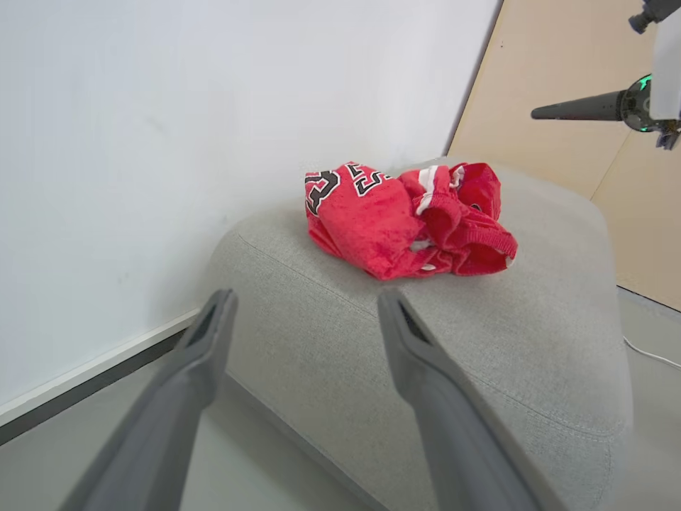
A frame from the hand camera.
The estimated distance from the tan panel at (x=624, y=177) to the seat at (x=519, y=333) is 1.258 metres.
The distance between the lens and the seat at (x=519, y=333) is 0.391 metres.
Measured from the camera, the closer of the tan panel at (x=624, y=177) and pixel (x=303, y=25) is pixel (x=303, y=25).
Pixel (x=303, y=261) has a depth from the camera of 0.446 metres.
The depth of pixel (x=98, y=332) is 0.509 metres.
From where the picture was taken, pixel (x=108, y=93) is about 0.392 metres away.
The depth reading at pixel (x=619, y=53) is 1.157 metres.
